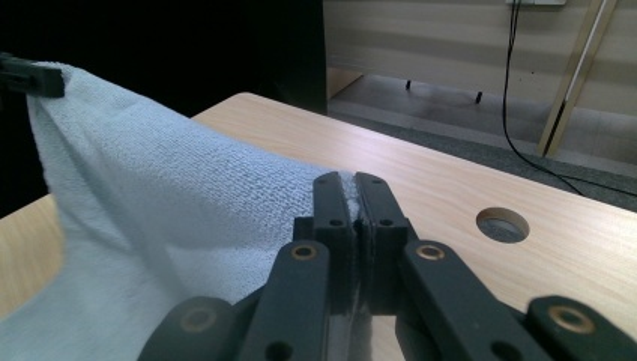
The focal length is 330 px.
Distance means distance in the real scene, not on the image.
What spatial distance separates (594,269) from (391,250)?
316 mm

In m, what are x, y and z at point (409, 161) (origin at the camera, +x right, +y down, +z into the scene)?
(0.124, -0.025, 0.442)

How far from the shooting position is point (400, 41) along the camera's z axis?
1.527 m

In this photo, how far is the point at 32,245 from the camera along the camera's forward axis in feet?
1.360

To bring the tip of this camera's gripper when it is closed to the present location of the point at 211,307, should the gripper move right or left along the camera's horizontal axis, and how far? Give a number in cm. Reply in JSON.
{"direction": "left", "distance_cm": 2.7}

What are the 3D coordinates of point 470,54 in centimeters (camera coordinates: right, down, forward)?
(63.6, -52.0, 135.0)

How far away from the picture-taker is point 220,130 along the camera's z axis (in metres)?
0.581

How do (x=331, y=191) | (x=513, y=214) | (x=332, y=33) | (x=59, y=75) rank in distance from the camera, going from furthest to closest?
(x=332, y=33) → (x=513, y=214) → (x=59, y=75) → (x=331, y=191)

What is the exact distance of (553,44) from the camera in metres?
1.145

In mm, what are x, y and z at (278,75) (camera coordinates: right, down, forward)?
(-173, -459, 1441)

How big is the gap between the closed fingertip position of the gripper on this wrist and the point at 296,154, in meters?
0.382

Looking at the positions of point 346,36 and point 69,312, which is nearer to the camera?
point 69,312

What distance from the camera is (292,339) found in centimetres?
4.8

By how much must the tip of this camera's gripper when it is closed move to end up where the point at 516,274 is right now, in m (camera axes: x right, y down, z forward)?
(0.171, 0.079, 0.182)

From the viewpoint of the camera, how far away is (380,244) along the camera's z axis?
3.04 inches

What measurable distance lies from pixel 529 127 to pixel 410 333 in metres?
1.814

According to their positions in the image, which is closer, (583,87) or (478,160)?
(583,87)

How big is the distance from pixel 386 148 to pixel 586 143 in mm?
1434

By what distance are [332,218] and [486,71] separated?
1517 millimetres

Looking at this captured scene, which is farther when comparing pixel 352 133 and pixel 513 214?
pixel 352 133

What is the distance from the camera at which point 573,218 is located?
0.332 metres

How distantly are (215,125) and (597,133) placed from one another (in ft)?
5.520

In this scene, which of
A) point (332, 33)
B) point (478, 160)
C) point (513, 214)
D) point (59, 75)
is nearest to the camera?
point (59, 75)

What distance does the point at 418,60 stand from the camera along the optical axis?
4.990ft

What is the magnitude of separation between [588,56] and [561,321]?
1444 millimetres

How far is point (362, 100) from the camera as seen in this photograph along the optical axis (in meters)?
2.040

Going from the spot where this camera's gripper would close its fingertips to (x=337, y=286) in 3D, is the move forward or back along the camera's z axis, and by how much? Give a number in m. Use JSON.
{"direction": "back", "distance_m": 0.034}
